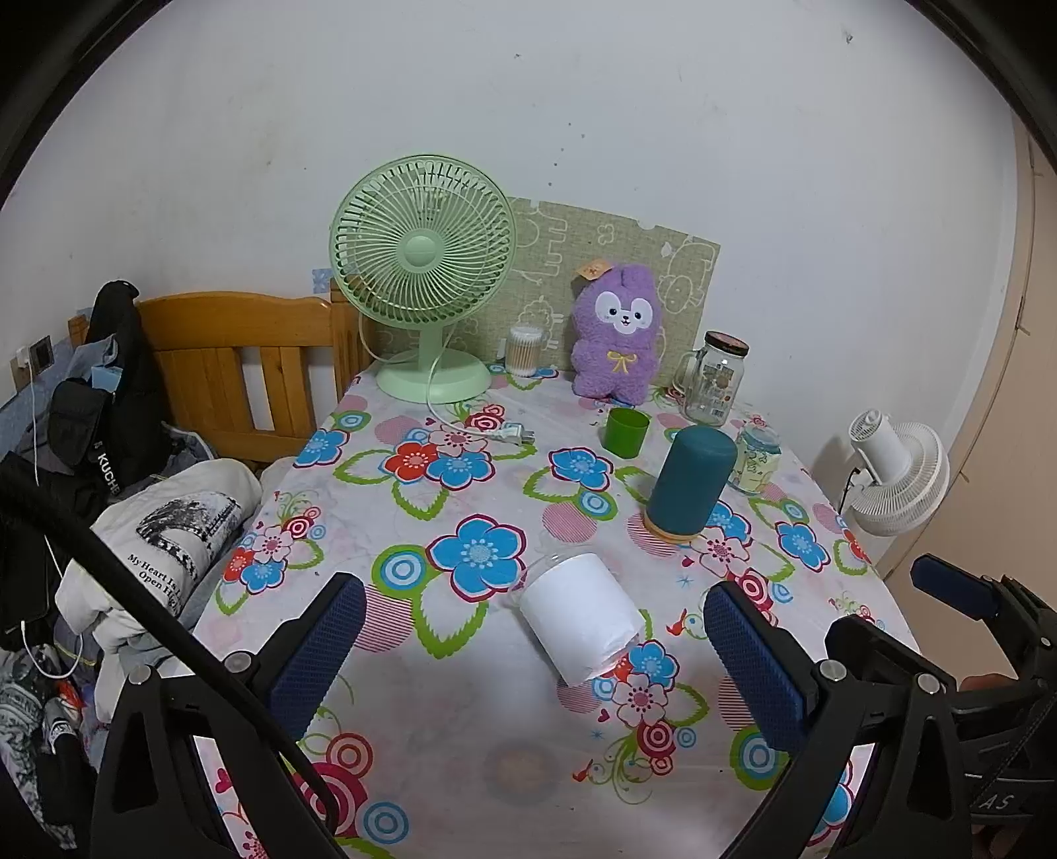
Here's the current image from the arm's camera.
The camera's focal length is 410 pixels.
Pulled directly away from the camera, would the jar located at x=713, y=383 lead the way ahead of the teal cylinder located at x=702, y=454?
yes
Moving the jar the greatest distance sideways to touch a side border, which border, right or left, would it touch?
left
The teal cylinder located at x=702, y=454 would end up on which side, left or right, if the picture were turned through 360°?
right
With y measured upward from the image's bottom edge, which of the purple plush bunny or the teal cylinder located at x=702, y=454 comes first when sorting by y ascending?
the teal cylinder
